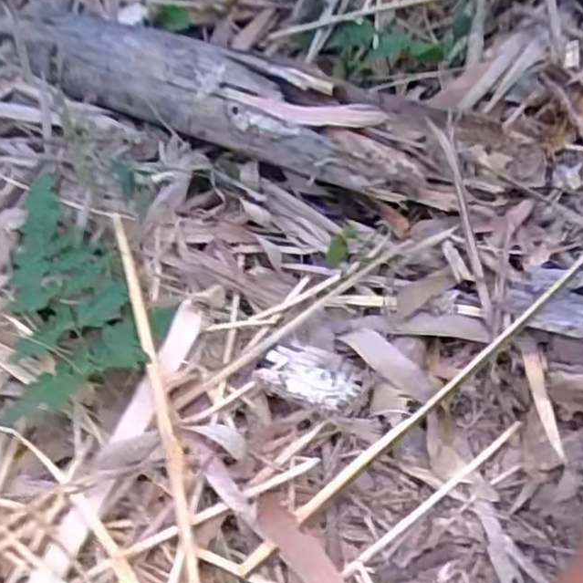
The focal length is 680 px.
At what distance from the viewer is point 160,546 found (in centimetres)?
53.2

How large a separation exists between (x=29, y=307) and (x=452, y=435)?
0.394m

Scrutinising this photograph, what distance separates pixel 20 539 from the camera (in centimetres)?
54.2

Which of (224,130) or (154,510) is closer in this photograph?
(154,510)

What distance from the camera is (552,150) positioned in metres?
0.632

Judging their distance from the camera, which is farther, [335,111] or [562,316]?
[335,111]

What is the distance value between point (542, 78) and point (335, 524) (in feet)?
1.526

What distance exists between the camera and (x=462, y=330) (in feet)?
1.897

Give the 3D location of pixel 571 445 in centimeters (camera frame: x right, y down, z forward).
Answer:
(21.7, 12.0, 53.3)

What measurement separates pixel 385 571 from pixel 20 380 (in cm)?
35.9

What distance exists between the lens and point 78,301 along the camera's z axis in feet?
2.010

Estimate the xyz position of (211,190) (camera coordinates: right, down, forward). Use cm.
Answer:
(-8.0, -10.0, 67.4)

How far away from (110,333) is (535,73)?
47.7 centimetres

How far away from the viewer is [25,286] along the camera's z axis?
63.3cm

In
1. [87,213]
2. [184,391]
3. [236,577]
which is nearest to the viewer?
[236,577]

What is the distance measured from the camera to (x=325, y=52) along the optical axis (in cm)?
83.1

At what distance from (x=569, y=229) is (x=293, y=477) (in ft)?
1.037

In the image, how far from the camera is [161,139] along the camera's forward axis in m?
0.699

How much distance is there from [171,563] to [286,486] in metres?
0.106

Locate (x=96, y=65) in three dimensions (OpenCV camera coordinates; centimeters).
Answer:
(-21.6, -25.0, 75.0)

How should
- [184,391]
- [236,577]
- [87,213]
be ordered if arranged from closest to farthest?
[236,577], [184,391], [87,213]

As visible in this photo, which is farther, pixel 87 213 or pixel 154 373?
pixel 87 213

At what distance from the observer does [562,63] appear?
2.226 ft
